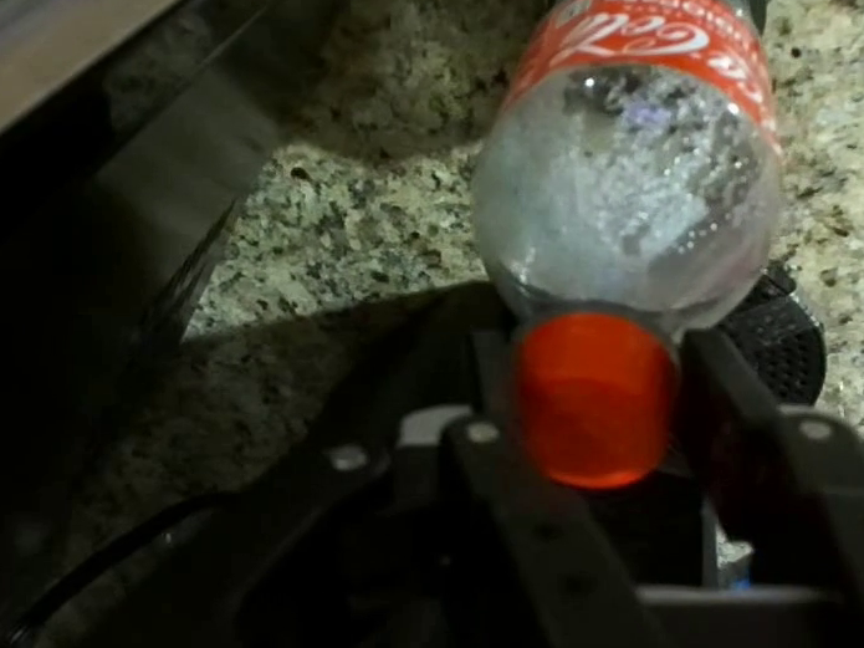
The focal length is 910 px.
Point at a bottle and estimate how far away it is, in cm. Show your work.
Location: (625, 169)
Opposite edges: (506, 97), (775, 132)
Size in the image = sqrt((775 - 506)^2 + (132 - 97)^2) = 271 px
True size: about 6.0 cm
Distance from the camera = focal length * true size / size in the image = 910 * 6.0 / 271 = 20.1 cm
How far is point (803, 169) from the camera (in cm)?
36.4
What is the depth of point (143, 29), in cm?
15.4
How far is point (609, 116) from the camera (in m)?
0.194
